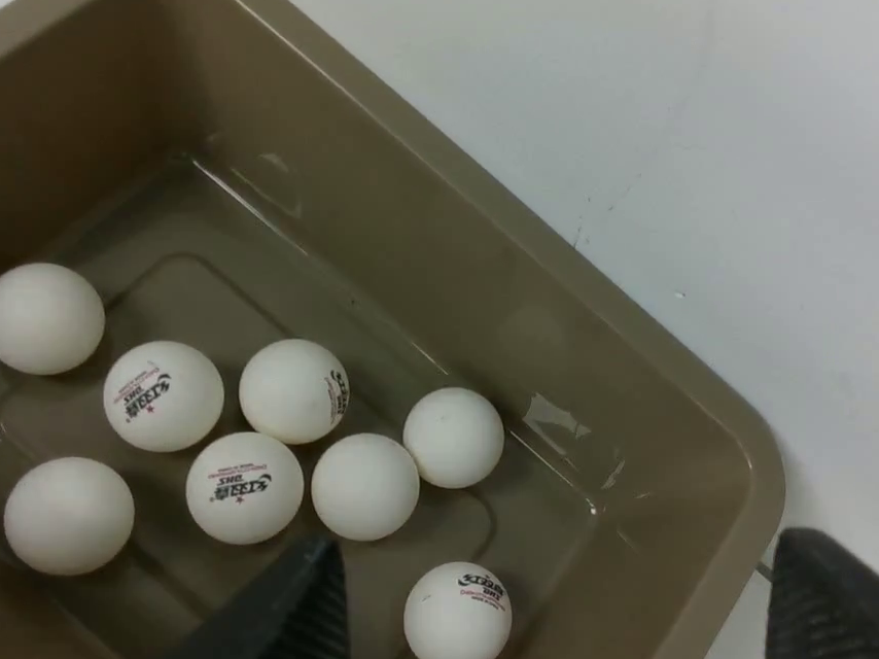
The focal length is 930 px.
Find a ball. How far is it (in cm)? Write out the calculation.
Position in the image: (40, 312)
Edges: (42, 263), (42, 374)
Size in pixels = 374 − 263 = 111 px
Actual size ≈ 3.7 cm
Distance = focal length × actual size ÷ size in pixels = 930 × 3.7 ÷ 111 = 31.0 cm
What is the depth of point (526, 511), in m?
0.373
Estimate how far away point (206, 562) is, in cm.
33.1
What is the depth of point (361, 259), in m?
0.366
